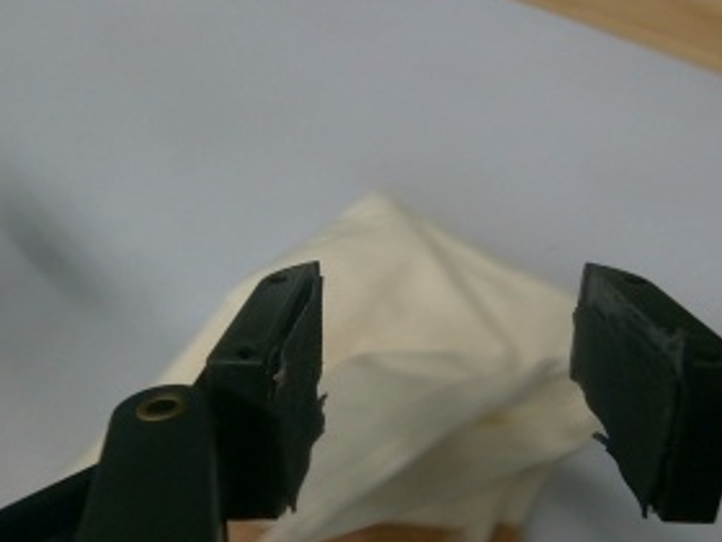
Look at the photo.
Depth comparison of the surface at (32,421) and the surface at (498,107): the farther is the surface at (498,107).
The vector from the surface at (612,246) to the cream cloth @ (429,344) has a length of 80 millimeters.
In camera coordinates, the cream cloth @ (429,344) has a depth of 202 millimeters.
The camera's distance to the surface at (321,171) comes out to 256 millimeters.
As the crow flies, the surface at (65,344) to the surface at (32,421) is 32 millimeters.
